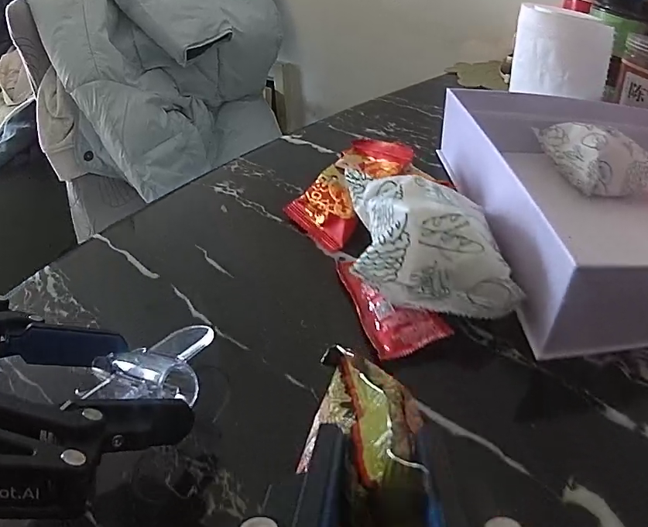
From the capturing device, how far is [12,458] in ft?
0.328

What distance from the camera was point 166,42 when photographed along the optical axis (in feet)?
2.356

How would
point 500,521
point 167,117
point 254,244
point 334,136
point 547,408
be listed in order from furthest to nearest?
point 167,117 → point 334,136 → point 254,244 → point 547,408 → point 500,521

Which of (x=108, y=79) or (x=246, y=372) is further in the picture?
(x=108, y=79)

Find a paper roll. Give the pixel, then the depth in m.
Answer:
(558, 49), 0.338 m

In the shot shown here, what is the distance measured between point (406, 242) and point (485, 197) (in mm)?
97

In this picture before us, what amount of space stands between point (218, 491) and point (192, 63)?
31.25 inches

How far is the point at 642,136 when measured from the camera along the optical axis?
0.362 meters

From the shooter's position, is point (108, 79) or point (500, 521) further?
point (108, 79)

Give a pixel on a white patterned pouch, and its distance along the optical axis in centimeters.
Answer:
[428,250], 21.3 centimeters

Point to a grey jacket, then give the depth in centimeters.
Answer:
(149,40), 73.6 centimeters

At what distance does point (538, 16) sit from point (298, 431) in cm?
36.9

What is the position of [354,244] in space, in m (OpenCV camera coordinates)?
(0.018, -0.012, 0.290)

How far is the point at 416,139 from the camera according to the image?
41.0cm

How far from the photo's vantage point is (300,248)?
290 mm

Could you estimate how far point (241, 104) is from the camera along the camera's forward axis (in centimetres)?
93.3

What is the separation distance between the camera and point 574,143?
31.8cm

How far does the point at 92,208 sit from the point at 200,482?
70.5 cm

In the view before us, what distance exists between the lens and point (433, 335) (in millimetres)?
217

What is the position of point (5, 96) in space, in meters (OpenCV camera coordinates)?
(-1.314, -0.710, 1.545)
